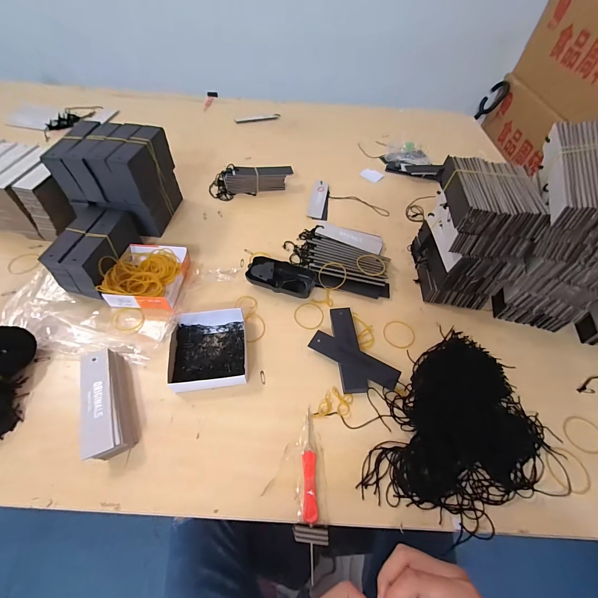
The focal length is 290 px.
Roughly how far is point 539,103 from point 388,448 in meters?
1.360

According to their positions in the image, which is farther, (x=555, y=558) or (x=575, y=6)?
(x=575, y=6)

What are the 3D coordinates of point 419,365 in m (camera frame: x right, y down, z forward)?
(0.169, 0.093, 0.407)

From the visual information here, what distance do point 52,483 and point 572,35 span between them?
1.693 meters

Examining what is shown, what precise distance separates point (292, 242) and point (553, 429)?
1.522ft

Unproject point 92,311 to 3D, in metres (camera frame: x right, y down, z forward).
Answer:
(-0.314, 0.019, 0.441)

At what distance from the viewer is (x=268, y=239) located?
55.8 centimetres

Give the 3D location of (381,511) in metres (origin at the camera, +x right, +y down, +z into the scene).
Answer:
(0.088, 0.225, 0.307)

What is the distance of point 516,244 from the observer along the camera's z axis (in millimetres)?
364

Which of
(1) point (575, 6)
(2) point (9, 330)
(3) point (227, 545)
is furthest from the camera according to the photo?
(1) point (575, 6)

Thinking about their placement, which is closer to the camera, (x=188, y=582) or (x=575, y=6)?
(x=188, y=582)

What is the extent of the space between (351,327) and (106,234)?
394mm

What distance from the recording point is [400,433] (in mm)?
354

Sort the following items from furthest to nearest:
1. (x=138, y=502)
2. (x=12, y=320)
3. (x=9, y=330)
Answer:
1. (x=12, y=320)
2. (x=9, y=330)
3. (x=138, y=502)

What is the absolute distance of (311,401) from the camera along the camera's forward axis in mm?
373

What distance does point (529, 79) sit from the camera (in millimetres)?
1093

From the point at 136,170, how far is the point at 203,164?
26.5 centimetres

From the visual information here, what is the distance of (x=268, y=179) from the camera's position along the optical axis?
637mm

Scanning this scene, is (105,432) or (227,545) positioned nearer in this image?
(105,432)

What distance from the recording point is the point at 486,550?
0.789 m

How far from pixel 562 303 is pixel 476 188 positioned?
0.699ft

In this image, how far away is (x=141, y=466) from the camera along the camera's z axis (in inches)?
12.86

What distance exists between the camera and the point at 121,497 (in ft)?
1.017
